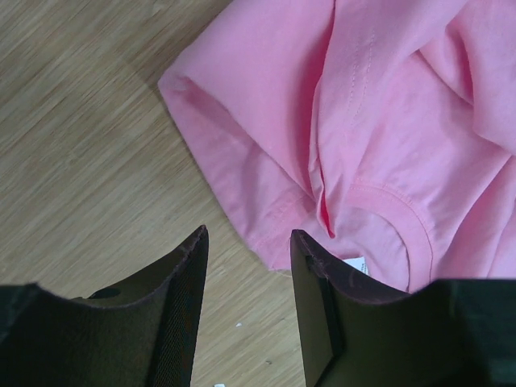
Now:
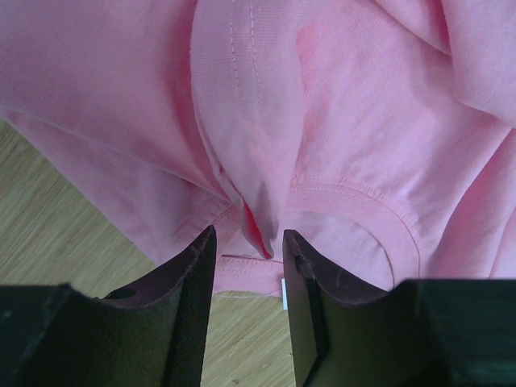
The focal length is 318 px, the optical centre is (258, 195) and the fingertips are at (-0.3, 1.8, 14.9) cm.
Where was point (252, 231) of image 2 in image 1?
[323, 215]
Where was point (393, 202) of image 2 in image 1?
[418, 209]
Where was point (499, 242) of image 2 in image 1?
[496, 247]
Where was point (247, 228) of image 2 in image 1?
[321, 212]
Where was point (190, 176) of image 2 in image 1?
[286, 167]
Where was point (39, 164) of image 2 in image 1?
[175, 145]
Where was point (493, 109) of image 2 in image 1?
[500, 141]
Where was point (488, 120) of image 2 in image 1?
[492, 151]
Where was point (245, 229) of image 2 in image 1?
[319, 212]
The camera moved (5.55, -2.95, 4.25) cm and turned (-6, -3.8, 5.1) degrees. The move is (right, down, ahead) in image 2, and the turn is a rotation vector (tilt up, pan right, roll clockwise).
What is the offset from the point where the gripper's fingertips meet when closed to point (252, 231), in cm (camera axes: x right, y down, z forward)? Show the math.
Match in image 1: (323, 215)
Lens distortion: small
With the camera's turn undone = (323, 215) rotated by (6, 3.8, -5.1) degrees = (345, 175)
Parallax in x = 345 - 252 = 93 px
Pixels from centre = 345 - 258 = 87 px
Depth = (focal length · move right - pixels from centre · move ahead) / parallax = (318 · 5.55 - 87 · 4.25) / 93 = (1764.9 - 369.75) / 93 = 1395.15 / 93 = 15.0 cm
Right of the camera = (x - centre x) · depth / focal length = (252 - 258) · 15.0 / 318 = -0.3 cm
Down from the camera = (y - centre y) · depth / focal length = (231 - 195) · 15.0 / 318 = 1.7 cm
From the fingertips = (right, down, depth) - fingertips = (-0.3, 1.7, 15.0) - (-0.3, 1.8, 14.9) = (0.0, -0.1, 0.1) cm
Would the fingertips close on that exact spot? yes
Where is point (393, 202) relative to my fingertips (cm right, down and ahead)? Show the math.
Match in image 1: (418, 209)
Lens distortion: small
With the camera's turn undone = (418, 209) rotated by (6, 3.8, -5.1) degrees = (445, 160)
Parallax in x = 445 - 393 = 52 px
Pixels from centre = 445 - 258 = 187 px
Depth = (focal length · move right - pixels from centre · move ahead) / parallax = (318 · 5.55 - 187 · 4.25) / 52 = (1764.9 - 794.75) / 52 = 970.15 / 52 = 18.7 cm
Right of the camera = (x - centre x) · depth / focal length = (393 - 258) · 18.7 / 318 = 7.9 cm
Down from the camera = (y - centre y) · depth / focal length = (202 - 195) · 18.7 / 318 = 0.4 cm
From the fingertips = (right, down, depth) - fingertips = (7.9, 0.4, 18.7) - (-0.3, 1.8, 14.9) = (8.2, -1.4, 3.8) cm
Would the fingertips close on that exact spot? no
